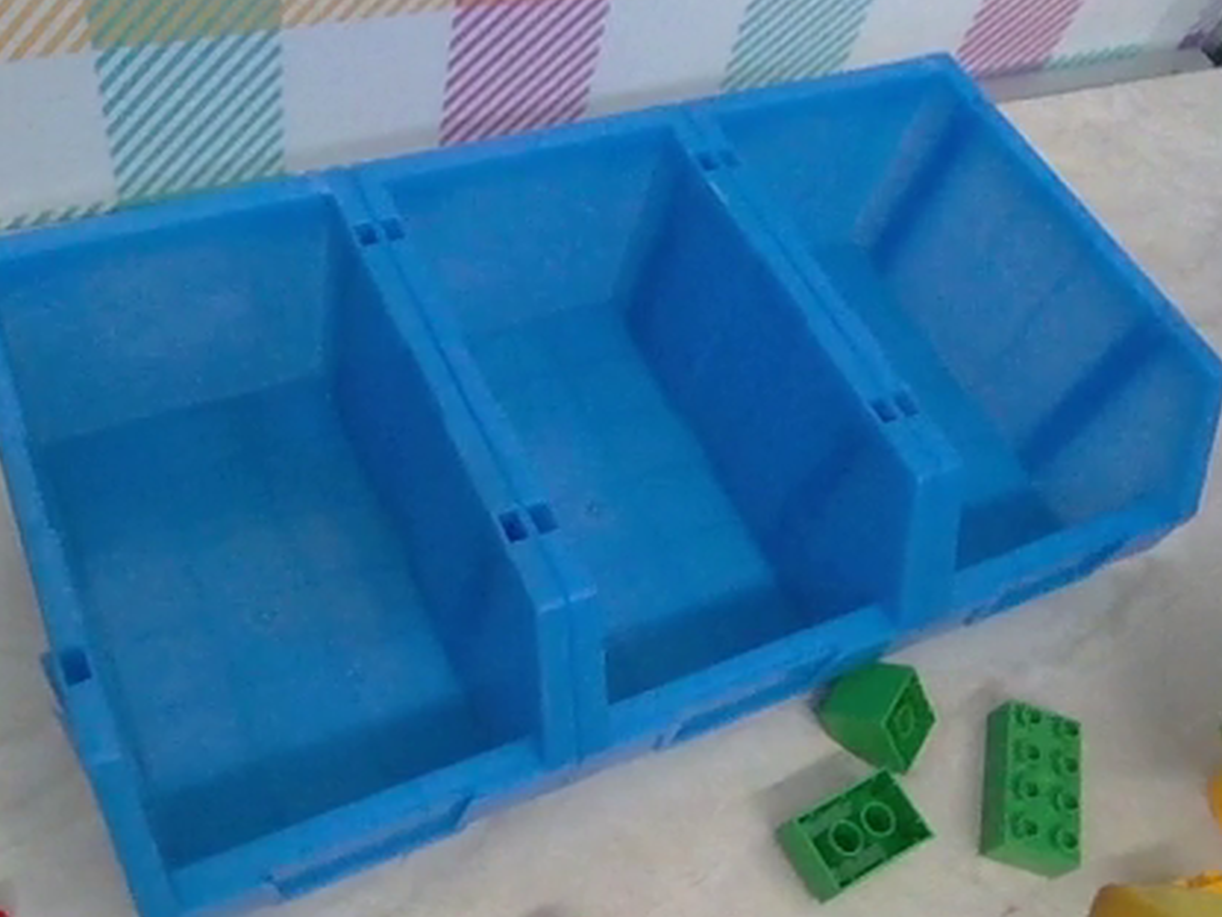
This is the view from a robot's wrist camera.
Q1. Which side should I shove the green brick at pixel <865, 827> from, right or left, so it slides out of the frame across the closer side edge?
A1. left

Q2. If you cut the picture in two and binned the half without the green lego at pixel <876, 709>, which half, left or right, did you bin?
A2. left

